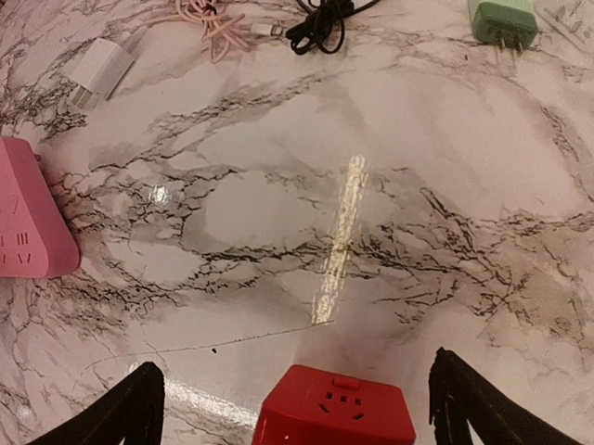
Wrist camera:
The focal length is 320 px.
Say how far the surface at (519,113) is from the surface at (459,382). The 3D distance between the surface at (519,113) and the surface at (459,382) comes to 163 mm.
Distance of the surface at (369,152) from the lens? The range from the camera to the surface at (369,152) is 168 mm.
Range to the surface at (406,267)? The surface at (406,267) lies at roughly 155 mm from the camera.
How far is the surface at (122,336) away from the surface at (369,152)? The estimated distance from the surface at (369,152) to the surface at (122,336) is 192 mm.
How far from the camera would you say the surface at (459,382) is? The distance from the camera to the surface at (459,382) is 75 mm.
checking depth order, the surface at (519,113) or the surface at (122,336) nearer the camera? Out of the surface at (519,113) and the surface at (122,336), closest to the camera is the surface at (519,113).
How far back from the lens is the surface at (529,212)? In camera coordinates, the surface at (529,212) has a depth of 143 mm.
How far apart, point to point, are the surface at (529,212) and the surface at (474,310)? A string stretched from the surface at (529,212) to the surface at (474,310) would measure 63 mm.
